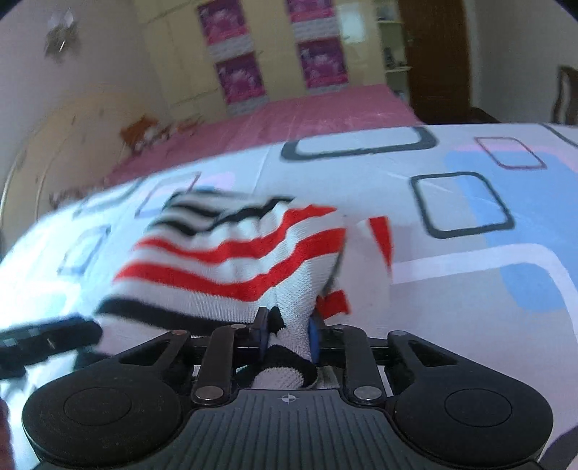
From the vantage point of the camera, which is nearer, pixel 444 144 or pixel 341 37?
pixel 444 144

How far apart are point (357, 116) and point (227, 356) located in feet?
4.207

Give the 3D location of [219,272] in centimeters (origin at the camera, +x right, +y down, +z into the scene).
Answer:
(-4.8, 1.6, 18.2)

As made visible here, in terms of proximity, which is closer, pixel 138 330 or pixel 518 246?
pixel 138 330

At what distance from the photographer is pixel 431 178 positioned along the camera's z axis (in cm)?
28.5

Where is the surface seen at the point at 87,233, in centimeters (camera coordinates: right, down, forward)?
(-38.7, -3.1, 40.9)

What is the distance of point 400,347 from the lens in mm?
78

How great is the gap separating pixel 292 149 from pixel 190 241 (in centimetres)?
27.6

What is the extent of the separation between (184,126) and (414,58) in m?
2.377

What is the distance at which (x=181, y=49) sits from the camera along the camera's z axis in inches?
69.84

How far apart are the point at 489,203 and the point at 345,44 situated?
2281mm

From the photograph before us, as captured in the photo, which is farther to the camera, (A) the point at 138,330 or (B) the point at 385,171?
(B) the point at 385,171

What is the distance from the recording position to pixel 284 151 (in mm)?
419

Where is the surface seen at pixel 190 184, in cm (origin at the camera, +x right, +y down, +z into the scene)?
(-16.4, -10.8, 41.8)

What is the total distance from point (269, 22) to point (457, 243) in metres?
2.377

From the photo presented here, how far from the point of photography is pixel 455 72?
2.045 metres

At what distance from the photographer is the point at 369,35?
1.668 m

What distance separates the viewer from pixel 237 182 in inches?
14.78

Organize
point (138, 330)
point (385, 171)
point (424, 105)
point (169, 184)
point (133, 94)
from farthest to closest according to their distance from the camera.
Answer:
point (424, 105)
point (133, 94)
point (169, 184)
point (385, 171)
point (138, 330)

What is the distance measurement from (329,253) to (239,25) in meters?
2.443

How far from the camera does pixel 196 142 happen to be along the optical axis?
1577 millimetres

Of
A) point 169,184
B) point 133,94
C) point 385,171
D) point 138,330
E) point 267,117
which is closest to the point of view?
point 138,330

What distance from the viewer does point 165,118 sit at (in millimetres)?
2109
